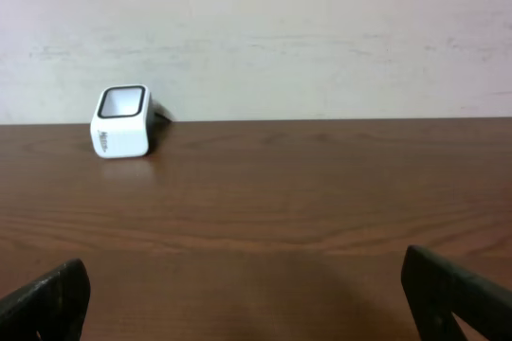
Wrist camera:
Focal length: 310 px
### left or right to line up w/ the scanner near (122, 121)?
Left.

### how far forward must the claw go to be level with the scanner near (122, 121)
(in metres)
0.383 metres.

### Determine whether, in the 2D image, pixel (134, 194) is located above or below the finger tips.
Above.

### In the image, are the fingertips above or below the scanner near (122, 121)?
Below.

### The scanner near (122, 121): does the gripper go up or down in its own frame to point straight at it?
Down.

